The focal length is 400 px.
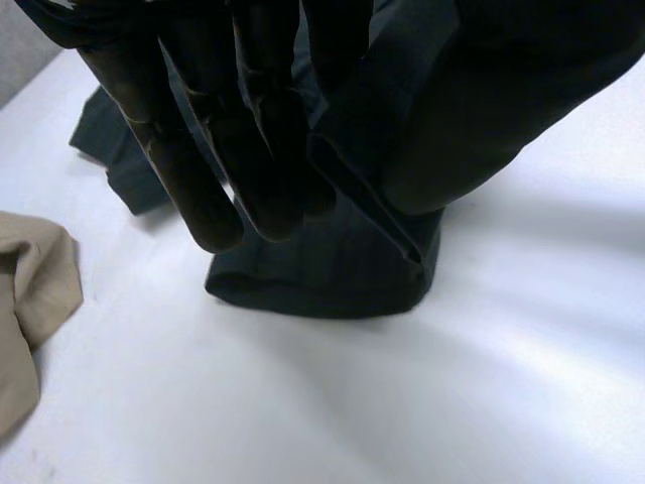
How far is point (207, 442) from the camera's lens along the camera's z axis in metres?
0.224

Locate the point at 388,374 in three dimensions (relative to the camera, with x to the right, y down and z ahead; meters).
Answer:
(0.034, 0.068, 0.207)

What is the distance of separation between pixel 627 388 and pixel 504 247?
0.276ft

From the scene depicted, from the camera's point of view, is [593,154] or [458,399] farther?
[593,154]

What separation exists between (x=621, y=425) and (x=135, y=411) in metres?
0.260

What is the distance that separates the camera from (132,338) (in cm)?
28.1

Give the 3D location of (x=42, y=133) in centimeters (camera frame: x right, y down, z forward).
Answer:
(-37.3, -14.9, 52.0)

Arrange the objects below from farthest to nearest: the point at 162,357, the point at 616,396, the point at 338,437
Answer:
the point at 162,357 → the point at 338,437 → the point at 616,396

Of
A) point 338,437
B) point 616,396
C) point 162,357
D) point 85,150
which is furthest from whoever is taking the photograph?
point 85,150

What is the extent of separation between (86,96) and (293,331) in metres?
0.492

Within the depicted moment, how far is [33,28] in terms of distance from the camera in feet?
2.132

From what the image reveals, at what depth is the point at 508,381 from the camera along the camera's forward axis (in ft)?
0.613

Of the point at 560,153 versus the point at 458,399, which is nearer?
the point at 458,399

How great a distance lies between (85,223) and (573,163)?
0.400 m

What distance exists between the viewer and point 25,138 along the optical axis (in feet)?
1.746

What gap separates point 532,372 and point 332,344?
10.3 centimetres

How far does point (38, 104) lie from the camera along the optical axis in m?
0.586

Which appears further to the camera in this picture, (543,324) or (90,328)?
(90,328)

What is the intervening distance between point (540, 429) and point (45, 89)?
760mm

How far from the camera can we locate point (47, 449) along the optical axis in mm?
257

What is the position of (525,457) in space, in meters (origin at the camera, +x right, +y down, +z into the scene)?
(0.088, 0.092, 0.170)

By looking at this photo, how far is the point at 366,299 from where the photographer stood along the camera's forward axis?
223mm

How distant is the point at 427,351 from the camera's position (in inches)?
8.11
